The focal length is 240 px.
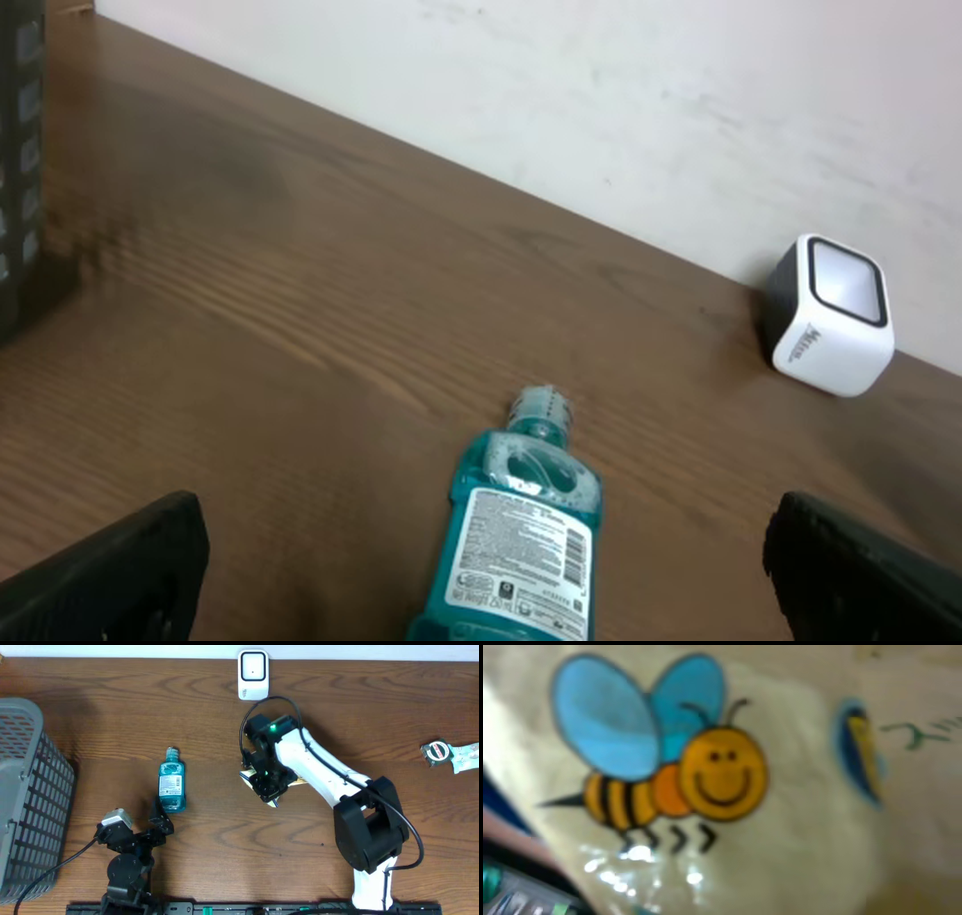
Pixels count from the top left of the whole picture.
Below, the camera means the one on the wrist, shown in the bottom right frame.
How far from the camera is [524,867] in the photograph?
249 mm

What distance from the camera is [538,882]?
248mm

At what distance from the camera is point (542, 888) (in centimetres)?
25.0

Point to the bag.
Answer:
[722, 795]

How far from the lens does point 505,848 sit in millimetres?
254
